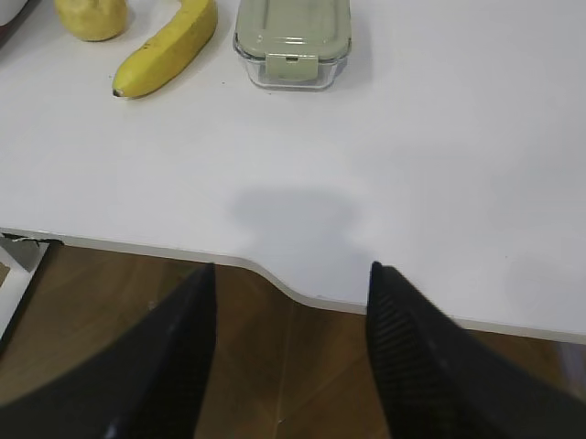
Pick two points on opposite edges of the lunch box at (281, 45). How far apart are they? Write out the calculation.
Real span ≈ 10.4 cm
Endpoints: (233, 45), (351, 45)
Apparent span = 351 - 233 = 118 px
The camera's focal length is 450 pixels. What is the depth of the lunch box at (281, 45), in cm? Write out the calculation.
Distance = focal length * real span / apparent span = 450 * 10.4 / 118 = 39.7 cm
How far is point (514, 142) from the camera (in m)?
0.410
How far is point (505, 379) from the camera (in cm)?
7.0
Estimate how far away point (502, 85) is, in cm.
45.3
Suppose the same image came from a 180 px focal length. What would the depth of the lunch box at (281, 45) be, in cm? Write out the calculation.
Distance = focal length * real span / apparent span = 180 * 10.4 / 118 = 15.9 cm
